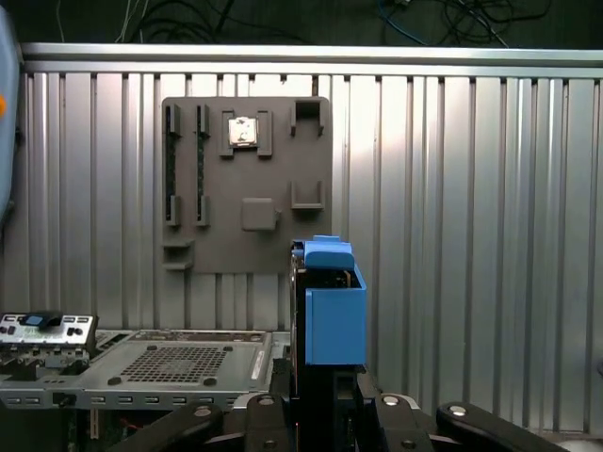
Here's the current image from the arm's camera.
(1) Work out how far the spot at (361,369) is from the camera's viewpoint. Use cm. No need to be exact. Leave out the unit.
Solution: 13
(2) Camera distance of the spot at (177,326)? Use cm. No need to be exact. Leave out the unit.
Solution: 47
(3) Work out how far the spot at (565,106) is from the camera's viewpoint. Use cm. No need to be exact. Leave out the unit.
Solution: 47
